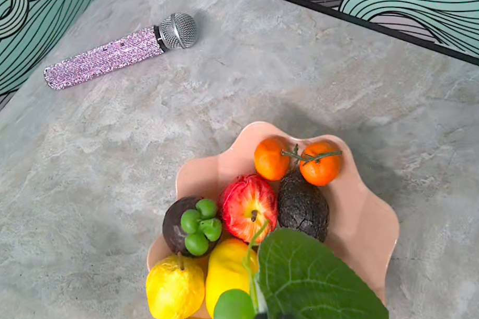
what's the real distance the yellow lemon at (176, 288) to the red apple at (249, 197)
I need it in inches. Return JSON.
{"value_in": 4.1}
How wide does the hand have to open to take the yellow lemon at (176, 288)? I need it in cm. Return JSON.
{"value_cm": 5.6}
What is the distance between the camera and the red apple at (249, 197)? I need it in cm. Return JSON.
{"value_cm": 36.6}
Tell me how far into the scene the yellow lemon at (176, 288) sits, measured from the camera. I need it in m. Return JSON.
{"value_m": 0.320}
